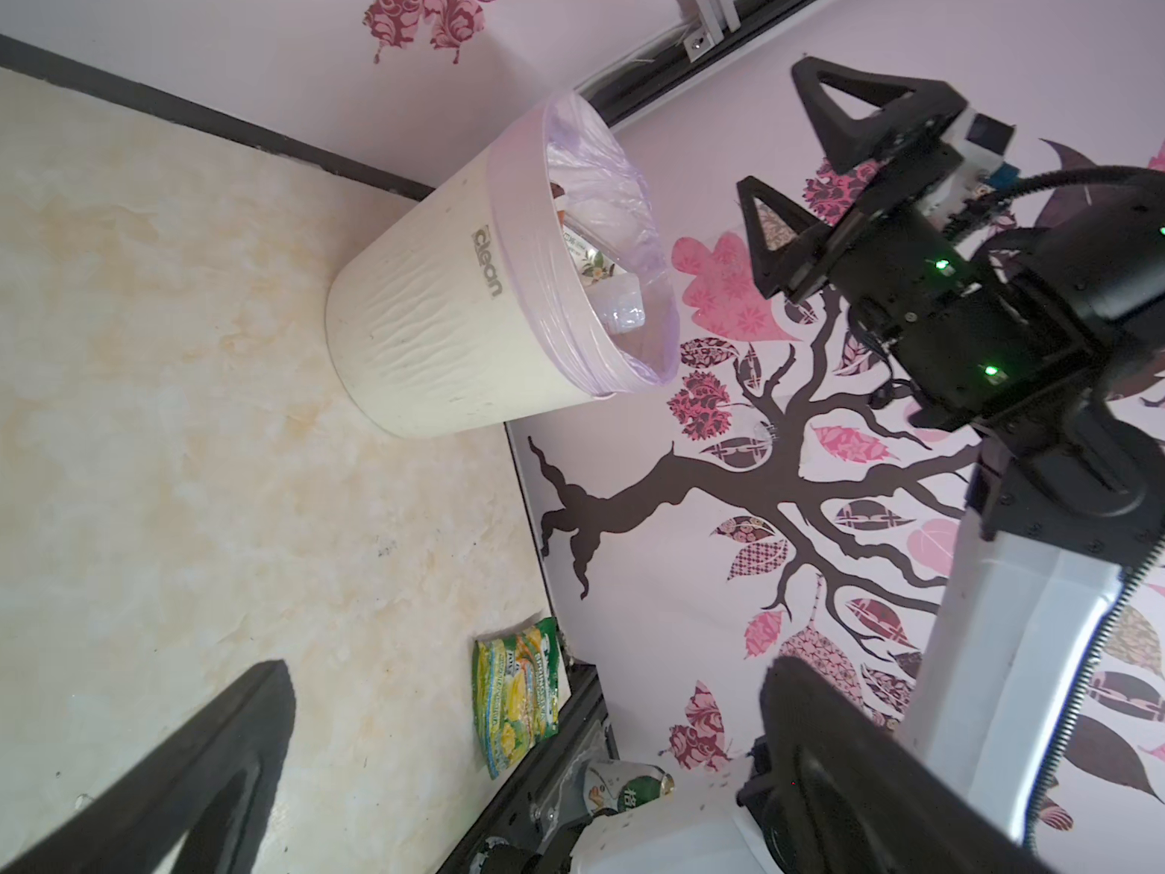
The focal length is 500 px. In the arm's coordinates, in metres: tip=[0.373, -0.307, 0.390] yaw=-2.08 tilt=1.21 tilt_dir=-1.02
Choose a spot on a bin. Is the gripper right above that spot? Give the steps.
Bin: at (420, 321)
Going straight down, the gripper lands at: (6, 700)
Error right in the picture ≈ 0.148 m
Error up in the picture ≈ 0.275 m
Picture right, in the arm's axes = (cos(yaw), sin(yaw)) = (cos(-2.08), sin(-2.08)) = (-0.487, -0.873)
Picture up, in the arm's axes = (-sin(yaw), cos(yaw)) = (0.873, -0.487)
Move = error right * picture right + error up * picture up = 0.148 * (-0.487, -0.873) + 0.275 * (0.873, -0.487) = (0.168, -0.263) m
New position = tip + move = (0.373, -0.307) + (0.168, -0.263) = (0.541, -0.570) m
Distance to move = sqrt(0.168^2 + (-0.263)^2) = 0.312 m
Lined up (within 0.02 m)? 0.312 >= 0.02, so no
